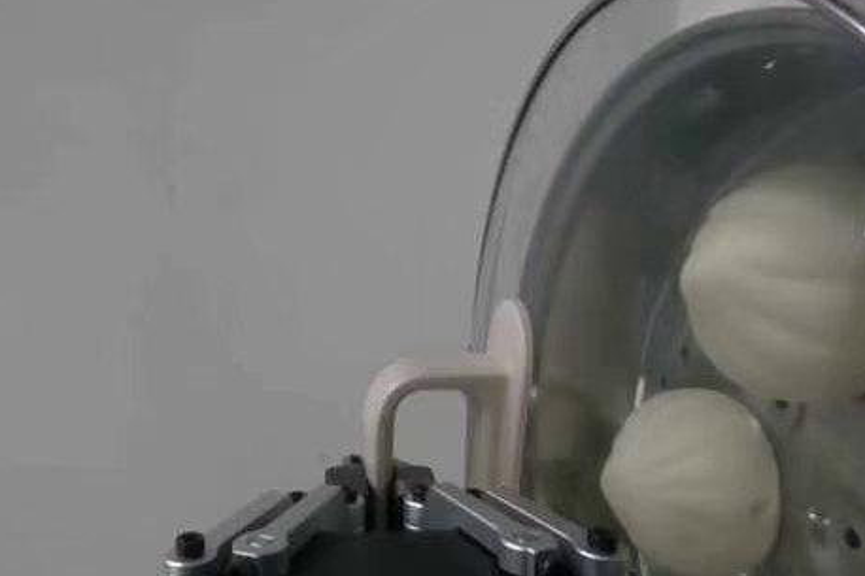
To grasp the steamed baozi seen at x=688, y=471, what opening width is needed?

I'd put it at 6.3 cm.

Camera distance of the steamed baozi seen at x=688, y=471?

The depth is 23.3 cm.

